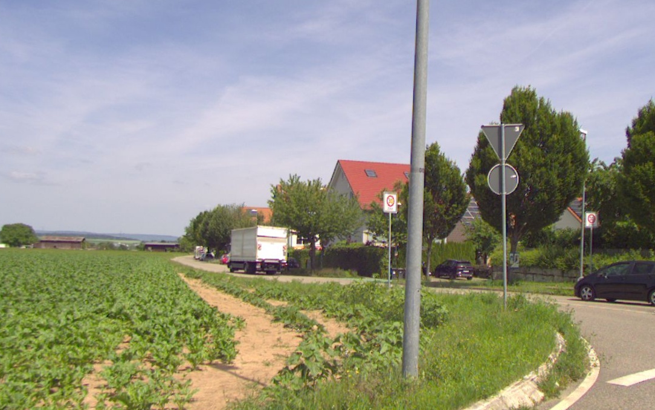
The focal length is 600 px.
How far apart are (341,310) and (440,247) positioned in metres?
37.3

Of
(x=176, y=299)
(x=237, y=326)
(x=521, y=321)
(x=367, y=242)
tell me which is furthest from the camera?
(x=367, y=242)

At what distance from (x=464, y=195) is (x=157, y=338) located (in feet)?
94.5

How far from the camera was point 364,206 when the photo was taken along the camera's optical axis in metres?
50.4

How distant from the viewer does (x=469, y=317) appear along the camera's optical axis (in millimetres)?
11713

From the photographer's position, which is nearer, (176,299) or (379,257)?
(176,299)

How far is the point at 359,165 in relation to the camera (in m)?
64.3

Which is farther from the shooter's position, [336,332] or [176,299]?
[176,299]

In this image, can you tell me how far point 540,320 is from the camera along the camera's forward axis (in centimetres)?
952

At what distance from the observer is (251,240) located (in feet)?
154

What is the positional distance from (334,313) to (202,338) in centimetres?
606

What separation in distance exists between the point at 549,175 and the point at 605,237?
28.4 feet

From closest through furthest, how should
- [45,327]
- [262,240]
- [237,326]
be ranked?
[45,327] < [237,326] < [262,240]

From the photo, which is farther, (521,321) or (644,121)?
(644,121)

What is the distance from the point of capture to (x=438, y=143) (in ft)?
122

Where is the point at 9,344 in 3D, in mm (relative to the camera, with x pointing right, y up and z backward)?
(-4646, -1974, -8728)

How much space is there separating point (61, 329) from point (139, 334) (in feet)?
4.49

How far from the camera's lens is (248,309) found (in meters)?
19.7

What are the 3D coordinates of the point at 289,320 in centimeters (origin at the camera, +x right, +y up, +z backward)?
(-95, -282, -1503)

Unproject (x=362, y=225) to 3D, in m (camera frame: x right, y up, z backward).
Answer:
(3.48, -2.01, -58.37)

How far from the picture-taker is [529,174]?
28.4 metres

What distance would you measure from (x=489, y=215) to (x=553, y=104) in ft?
19.7

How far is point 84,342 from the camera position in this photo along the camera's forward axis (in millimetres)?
9804
